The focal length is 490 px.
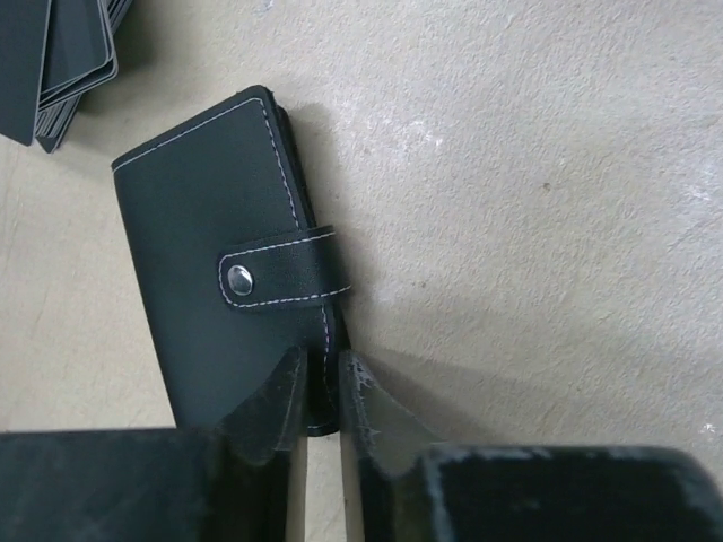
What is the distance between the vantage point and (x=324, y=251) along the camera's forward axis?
13.7 cm

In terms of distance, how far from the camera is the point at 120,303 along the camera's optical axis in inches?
7.79

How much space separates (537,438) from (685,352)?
42 mm

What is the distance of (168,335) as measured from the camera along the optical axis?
169 millimetres

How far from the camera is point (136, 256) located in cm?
16.9

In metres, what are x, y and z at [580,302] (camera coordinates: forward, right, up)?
(0.127, 0.055, -0.008)

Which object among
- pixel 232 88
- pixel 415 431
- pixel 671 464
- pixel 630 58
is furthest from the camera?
pixel 232 88

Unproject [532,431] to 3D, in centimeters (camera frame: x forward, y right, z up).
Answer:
(13.6, 4.7, -4.4)

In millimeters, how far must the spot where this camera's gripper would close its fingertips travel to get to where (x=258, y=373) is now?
24

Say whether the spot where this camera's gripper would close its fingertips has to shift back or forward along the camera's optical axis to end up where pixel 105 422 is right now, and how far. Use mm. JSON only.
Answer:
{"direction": "forward", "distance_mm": 65}

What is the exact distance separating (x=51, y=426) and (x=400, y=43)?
0.770 ft

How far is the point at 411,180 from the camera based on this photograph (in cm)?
14.1

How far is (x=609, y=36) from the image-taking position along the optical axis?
11.7 cm

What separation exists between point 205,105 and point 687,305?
154 millimetres

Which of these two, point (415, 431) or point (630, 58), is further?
point (630, 58)

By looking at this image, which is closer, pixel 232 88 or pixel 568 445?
pixel 568 445

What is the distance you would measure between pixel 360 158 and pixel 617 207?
2.72 inches

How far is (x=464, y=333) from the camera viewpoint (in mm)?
140

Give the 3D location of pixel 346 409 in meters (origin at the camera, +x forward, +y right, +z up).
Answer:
(0.093, -0.003, -0.026)

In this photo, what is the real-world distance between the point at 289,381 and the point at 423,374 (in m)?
0.051

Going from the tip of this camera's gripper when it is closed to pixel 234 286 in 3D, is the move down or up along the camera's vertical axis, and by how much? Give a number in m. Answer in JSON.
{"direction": "up", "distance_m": 0.024}

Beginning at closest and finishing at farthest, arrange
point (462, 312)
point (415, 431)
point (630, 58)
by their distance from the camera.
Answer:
point (415, 431), point (630, 58), point (462, 312)

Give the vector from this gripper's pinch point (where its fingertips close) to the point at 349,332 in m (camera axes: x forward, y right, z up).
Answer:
(0.008, 0.007, 0.009)

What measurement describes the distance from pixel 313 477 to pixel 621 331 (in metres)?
0.100

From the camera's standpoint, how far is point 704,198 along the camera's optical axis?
0.374ft

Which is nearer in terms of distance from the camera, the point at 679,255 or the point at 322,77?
the point at 679,255

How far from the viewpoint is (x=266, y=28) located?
0.154 metres
